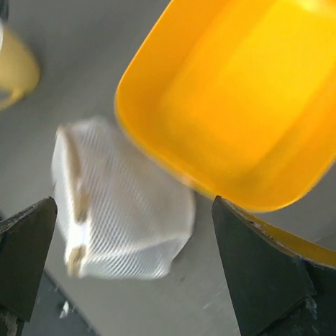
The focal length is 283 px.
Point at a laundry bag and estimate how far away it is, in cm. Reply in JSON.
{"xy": [122, 206], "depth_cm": 28.3}
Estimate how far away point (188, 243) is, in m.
0.37
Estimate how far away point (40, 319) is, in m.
0.40
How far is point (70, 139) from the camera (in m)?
0.29
